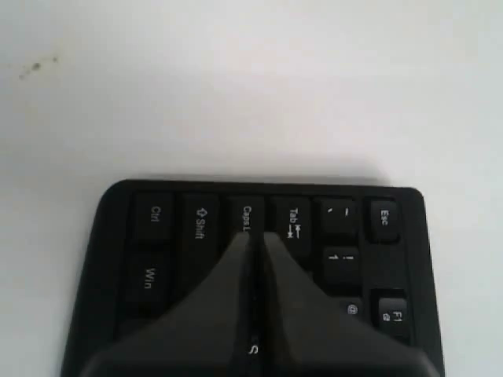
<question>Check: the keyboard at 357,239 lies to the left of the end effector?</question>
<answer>nope</answer>
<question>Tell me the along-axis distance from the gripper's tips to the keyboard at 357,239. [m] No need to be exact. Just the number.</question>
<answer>0.04</answer>
